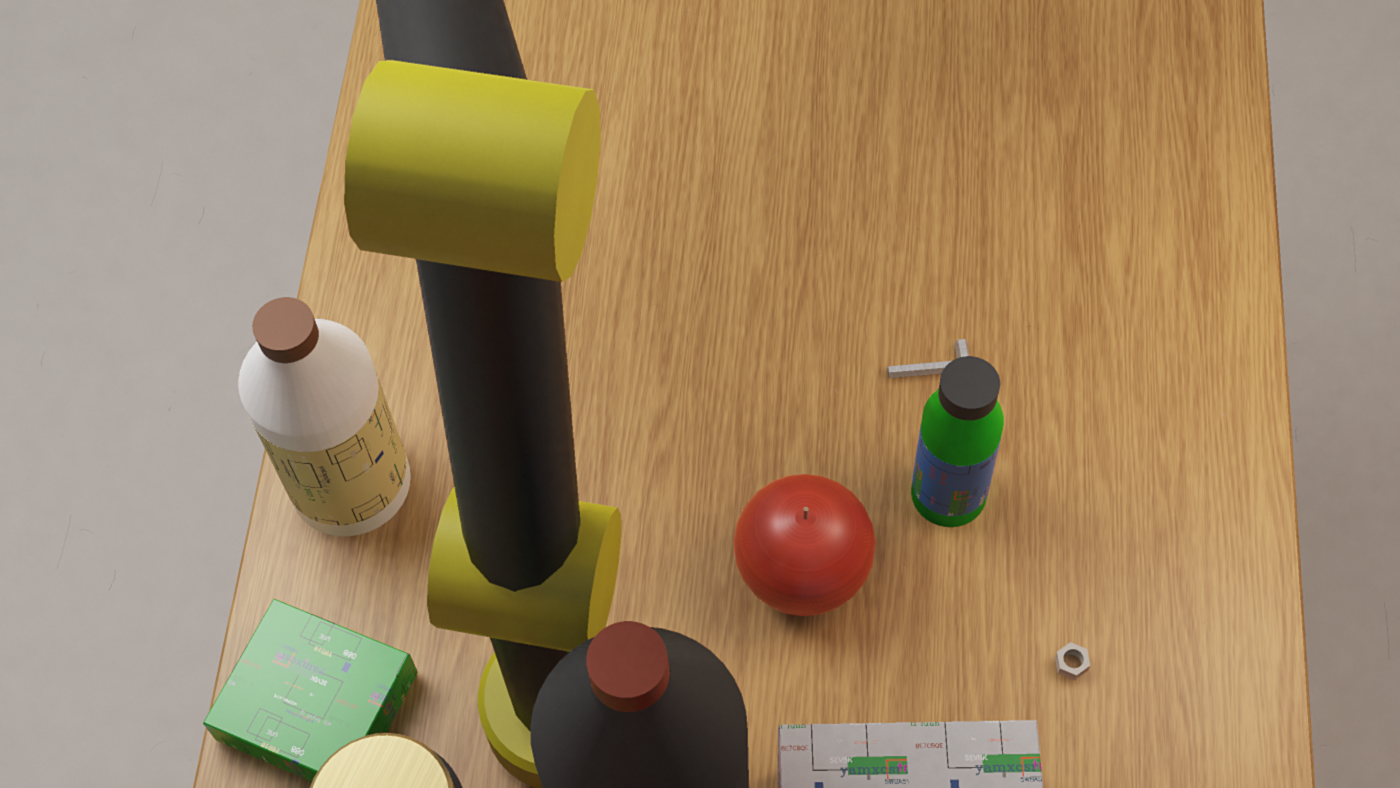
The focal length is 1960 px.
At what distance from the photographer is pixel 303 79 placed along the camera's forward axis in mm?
2057

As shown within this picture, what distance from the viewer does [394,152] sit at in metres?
0.64

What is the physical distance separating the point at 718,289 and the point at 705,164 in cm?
9.0

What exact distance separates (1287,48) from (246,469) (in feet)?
3.74

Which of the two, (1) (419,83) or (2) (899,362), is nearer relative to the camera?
(1) (419,83)

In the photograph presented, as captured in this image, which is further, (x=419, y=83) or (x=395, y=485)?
(x=395, y=485)

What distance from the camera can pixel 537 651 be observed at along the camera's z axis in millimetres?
887

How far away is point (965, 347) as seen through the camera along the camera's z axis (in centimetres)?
113.0

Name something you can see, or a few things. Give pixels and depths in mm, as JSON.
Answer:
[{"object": "bottle", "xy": [958, 443], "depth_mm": 1000}, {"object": "nut", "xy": [1076, 652], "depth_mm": 1042}]

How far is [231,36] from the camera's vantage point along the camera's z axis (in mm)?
2087

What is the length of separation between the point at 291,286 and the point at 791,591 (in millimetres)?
1047

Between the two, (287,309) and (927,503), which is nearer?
(287,309)

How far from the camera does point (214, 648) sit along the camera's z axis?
1756 millimetres

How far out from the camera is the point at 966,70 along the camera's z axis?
1.23 metres

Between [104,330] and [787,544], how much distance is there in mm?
1113

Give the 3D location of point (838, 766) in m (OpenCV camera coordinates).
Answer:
(0.067, 0.179, 0.942)

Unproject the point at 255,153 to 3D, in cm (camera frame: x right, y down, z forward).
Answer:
(-45.7, -24.7, 201.3)

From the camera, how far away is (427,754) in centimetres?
91.1
